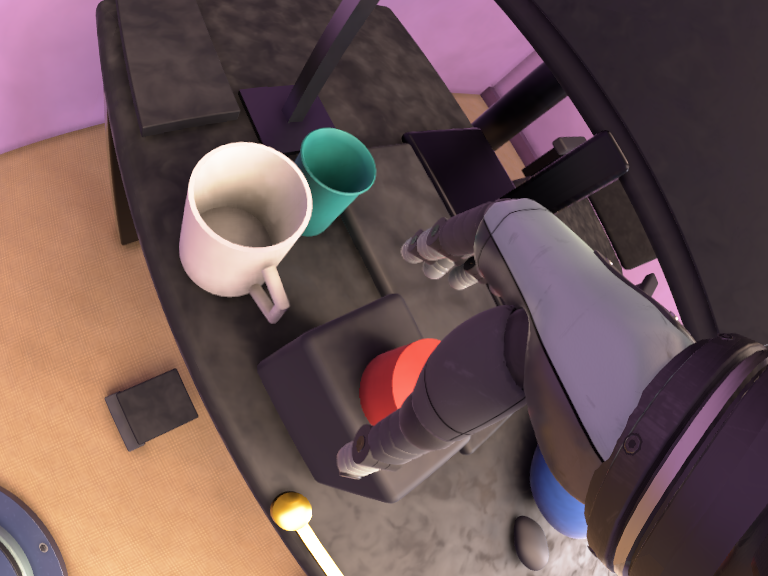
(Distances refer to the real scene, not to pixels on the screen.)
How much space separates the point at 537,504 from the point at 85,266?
119.5 cm

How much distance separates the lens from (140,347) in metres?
0.92

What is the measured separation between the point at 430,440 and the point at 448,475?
349 mm

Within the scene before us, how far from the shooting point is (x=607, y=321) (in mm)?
73

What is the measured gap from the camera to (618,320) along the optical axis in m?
0.07

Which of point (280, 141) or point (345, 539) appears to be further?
point (280, 141)

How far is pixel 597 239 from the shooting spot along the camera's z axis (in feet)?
4.21

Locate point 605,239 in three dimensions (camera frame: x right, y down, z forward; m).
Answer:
(0.842, -0.184, 1.328)

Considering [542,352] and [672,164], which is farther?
[672,164]

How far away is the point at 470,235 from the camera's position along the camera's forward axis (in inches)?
5.95

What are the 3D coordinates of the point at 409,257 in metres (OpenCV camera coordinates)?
(0.014, -0.017, 0.216)

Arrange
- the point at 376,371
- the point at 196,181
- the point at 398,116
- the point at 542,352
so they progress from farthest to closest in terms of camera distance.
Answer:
1. the point at 398,116
2. the point at 196,181
3. the point at 376,371
4. the point at 542,352

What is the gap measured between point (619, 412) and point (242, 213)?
1.269 feet

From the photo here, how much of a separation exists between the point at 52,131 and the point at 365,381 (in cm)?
137.1

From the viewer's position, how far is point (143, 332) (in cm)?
93.8

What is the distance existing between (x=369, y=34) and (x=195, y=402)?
97.8 cm

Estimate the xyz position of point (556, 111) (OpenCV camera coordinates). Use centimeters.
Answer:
(102.0, -104.4, 201.5)

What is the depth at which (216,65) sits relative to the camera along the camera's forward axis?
41.1cm

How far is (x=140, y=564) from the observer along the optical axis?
2.336ft

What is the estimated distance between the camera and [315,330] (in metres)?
0.25

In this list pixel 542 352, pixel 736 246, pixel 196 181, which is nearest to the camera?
pixel 542 352

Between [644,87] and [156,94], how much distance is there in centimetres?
55.0

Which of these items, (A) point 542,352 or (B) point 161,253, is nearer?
(A) point 542,352
